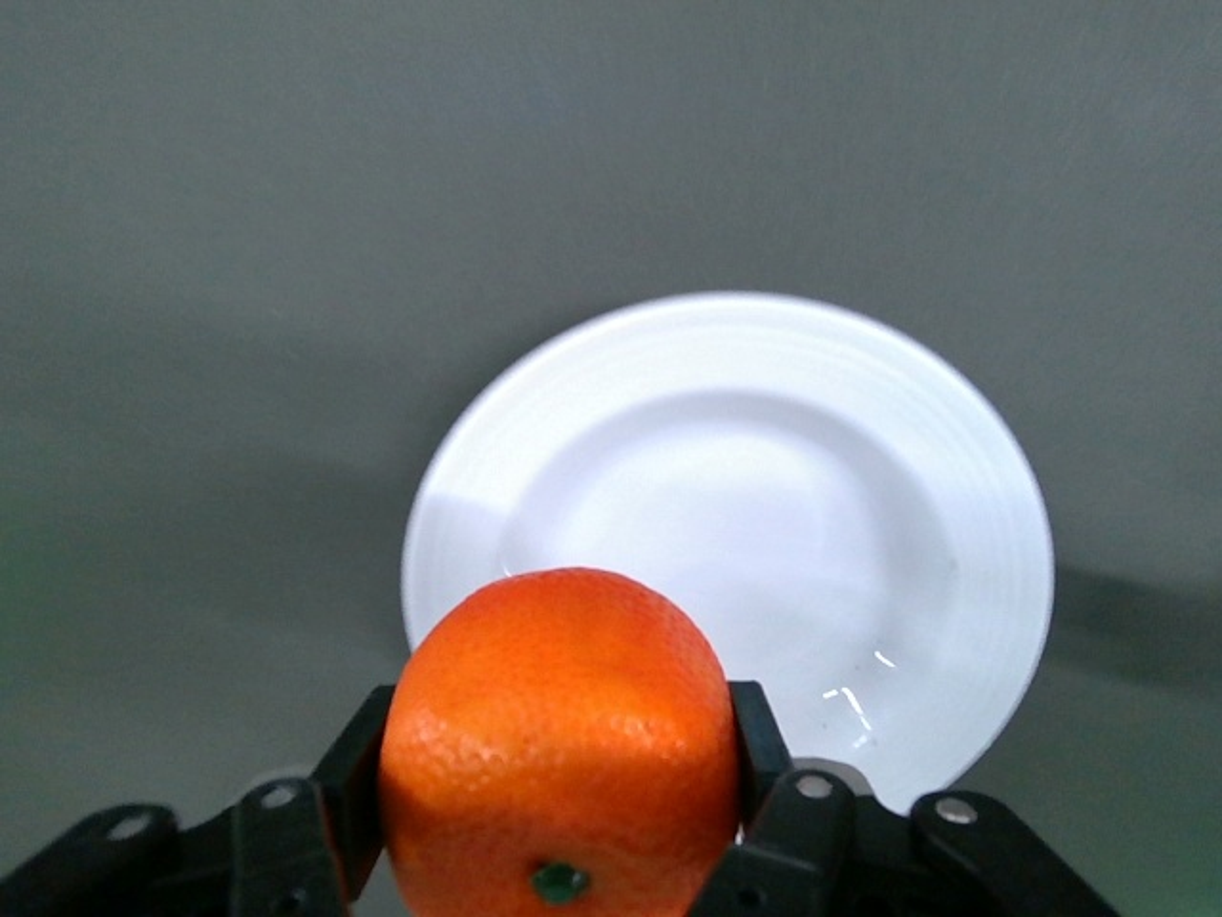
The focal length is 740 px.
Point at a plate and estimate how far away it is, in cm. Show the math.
Location: (766, 457)
Endpoints: (458, 418), (1047, 620)
Size in the image = sqrt((1047 - 458)^2 + (620 - 418)^2) = 623 px
Real size: about 20.4 cm
Distance from the camera = focal length * real size / size in the image = 740 * 20.4 / 623 = 24.2 cm
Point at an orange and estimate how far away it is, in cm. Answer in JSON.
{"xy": [558, 774], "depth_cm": 11.3}
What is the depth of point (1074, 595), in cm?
27.4
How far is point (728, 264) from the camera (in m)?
0.24
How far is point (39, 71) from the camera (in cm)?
23.8
